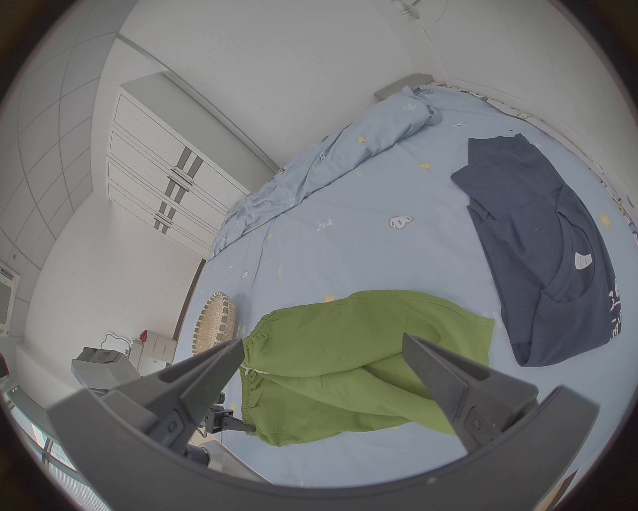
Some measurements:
Question: Estimate how far from the lens the point at (367,314) is.
A) 268 millimetres
B) 903 millimetres
C) 492 millimetres
D) 146 millimetres
Answer: A

Question: Tell me which of the point at (318,222) and the point at (239,295) is more distant from the lens.
A) the point at (239,295)
B) the point at (318,222)
Answer: A

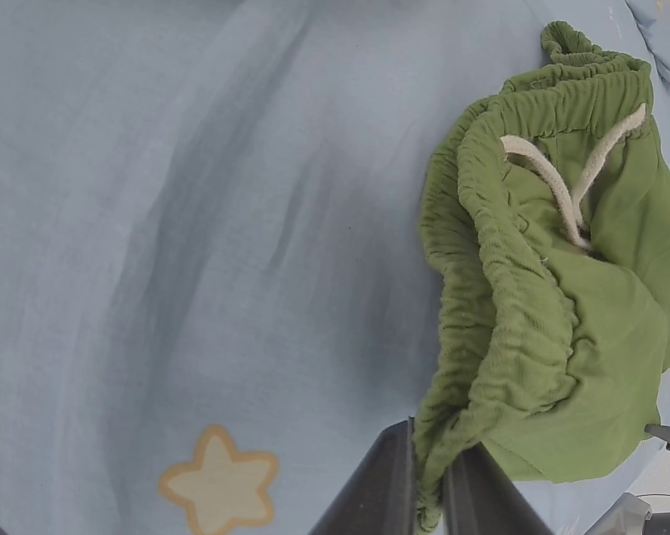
Question: Estimate how far from the lens the point at (616,44) is.
A) 143 millimetres
B) 485 millimetres
C) 263 millimetres
D) 78 millimetres
Answer: C

Question: Tell me which of the point at (381,260) and the point at (159,151) is more distant from the lens.
A) the point at (381,260)
B) the point at (159,151)
Answer: A

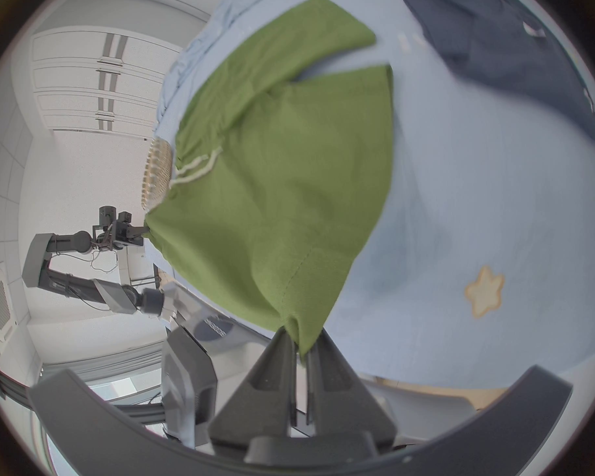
Question: Estimate how far from the lens the point at (197,368) is.
A) 179 millimetres
B) 664 millimetres
C) 345 millimetres
Answer: A

Question: Tell me which of the point at (315,147) and the point at (206,335) is more distant from the lens.
A) the point at (315,147)
B) the point at (206,335)
Answer: B

